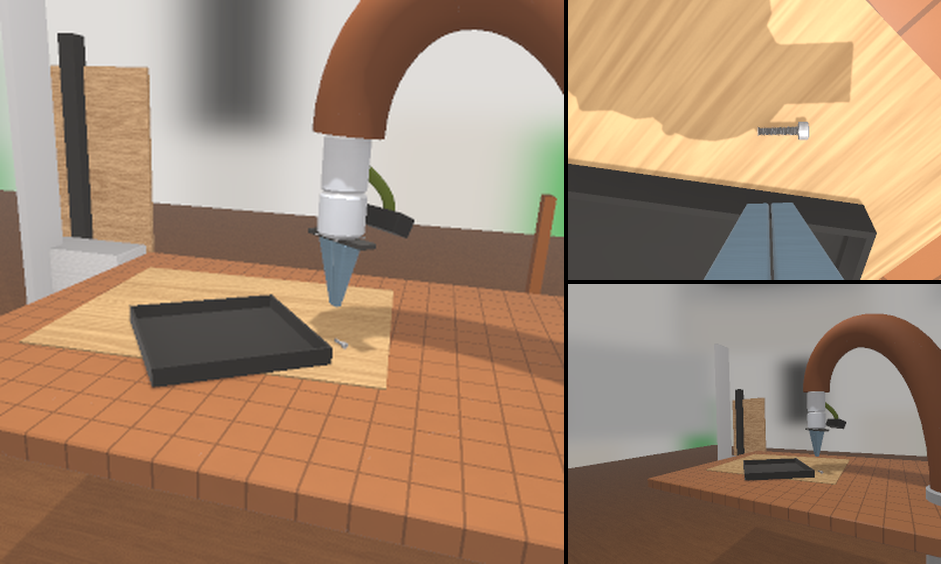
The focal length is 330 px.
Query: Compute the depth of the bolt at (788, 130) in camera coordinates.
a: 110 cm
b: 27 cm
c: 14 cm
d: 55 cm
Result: c
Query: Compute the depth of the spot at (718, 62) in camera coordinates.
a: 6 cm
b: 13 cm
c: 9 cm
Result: b
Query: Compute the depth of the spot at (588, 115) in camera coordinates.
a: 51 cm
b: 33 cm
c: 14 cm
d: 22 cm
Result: c
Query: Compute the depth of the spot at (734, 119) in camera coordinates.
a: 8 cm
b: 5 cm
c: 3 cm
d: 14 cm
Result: d
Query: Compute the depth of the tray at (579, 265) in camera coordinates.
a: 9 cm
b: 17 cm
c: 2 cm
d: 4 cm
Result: b
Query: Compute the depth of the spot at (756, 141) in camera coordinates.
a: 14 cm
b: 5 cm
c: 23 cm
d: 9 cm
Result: a
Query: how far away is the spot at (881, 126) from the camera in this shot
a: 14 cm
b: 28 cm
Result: a
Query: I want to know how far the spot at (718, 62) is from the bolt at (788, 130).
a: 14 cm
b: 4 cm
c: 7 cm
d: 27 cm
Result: b
